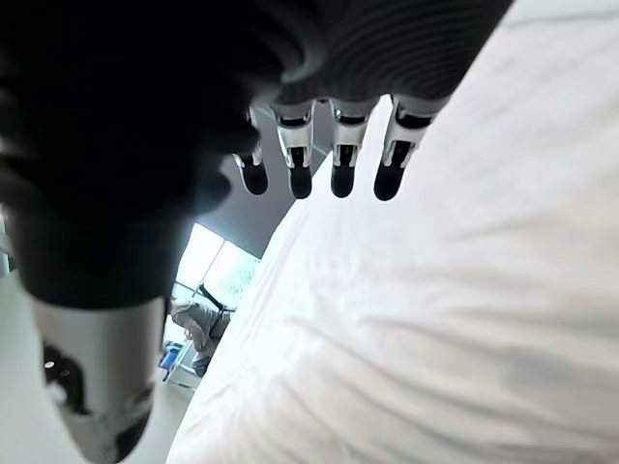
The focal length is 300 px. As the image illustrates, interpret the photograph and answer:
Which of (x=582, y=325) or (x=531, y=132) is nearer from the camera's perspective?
(x=582, y=325)

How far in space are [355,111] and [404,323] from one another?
189mm

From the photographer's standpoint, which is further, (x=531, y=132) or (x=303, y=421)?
(x=303, y=421)

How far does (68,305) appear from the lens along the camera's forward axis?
0.063m

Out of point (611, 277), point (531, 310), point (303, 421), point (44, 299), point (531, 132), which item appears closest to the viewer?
point (44, 299)

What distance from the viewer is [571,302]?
0.165 m

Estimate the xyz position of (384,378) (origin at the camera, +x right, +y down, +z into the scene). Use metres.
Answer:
(0.074, 0.108, 0.251)

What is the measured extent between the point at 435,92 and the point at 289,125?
66 millimetres

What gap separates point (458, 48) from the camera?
72mm

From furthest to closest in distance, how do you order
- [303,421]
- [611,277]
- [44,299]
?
1. [303,421]
2. [611,277]
3. [44,299]

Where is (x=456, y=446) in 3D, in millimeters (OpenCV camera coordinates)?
(115, 141, 217)

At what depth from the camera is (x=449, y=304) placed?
0.709 ft

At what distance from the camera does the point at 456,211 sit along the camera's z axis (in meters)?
0.254

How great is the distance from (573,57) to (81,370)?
34.2cm

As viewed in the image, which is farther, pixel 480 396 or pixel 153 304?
pixel 480 396

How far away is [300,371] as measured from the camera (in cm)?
35.6

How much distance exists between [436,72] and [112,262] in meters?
0.088

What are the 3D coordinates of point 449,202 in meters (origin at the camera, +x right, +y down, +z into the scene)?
(0.134, -0.039, 0.265)

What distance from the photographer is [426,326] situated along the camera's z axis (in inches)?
8.95

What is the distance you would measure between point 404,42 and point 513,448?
0.791 ft

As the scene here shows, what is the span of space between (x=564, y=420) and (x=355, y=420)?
0.516 ft

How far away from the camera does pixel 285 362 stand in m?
0.392

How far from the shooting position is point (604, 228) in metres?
0.161
